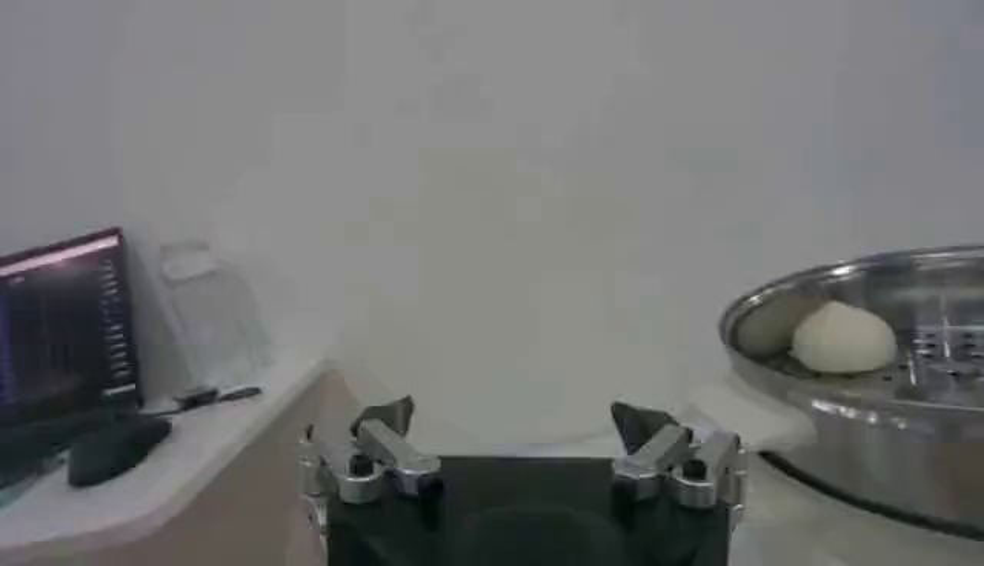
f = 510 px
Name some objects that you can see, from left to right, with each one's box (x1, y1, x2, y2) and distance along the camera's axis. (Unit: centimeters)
black computer mouse: [68, 415, 172, 488], 48.6 cm
clear plastic container: [160, 241, 271, 388], 71.6 cm
metal steamer pot: [720, 246, 984, 540], 25.9 cm
white steamed bun: [792, 301, 896, 374], 43.6 cm

